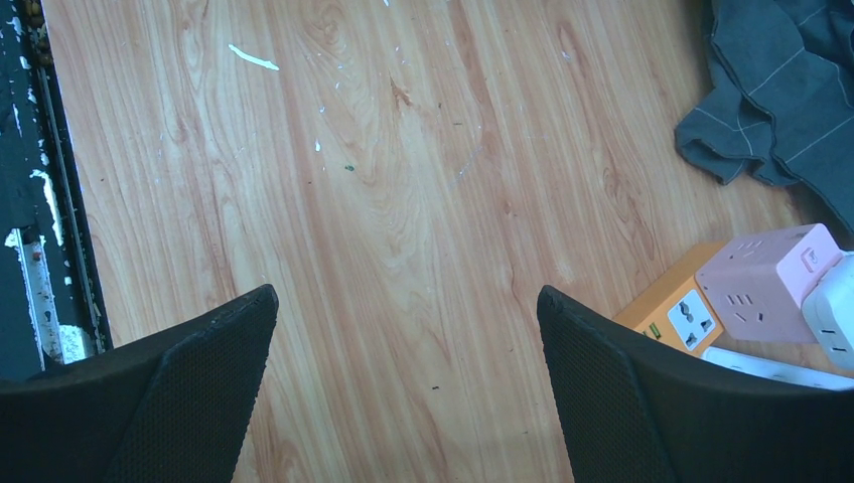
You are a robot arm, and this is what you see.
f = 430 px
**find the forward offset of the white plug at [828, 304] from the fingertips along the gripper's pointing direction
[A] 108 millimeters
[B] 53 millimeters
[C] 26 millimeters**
[B] 53 millimeters

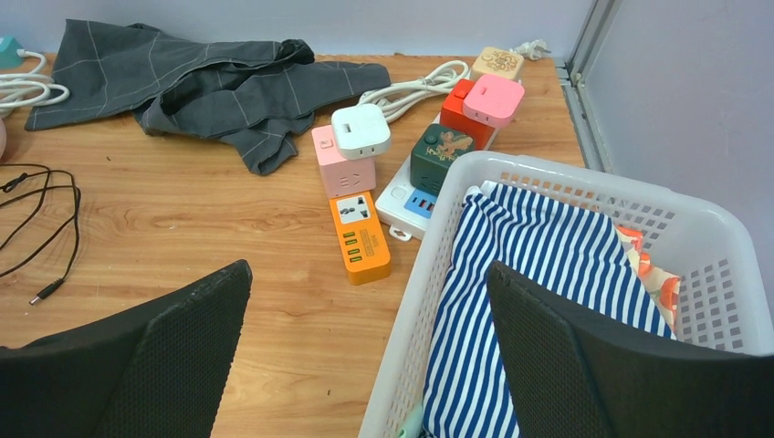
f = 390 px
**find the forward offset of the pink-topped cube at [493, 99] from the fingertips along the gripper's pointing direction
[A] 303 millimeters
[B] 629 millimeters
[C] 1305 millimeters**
[A] 303 millimeters

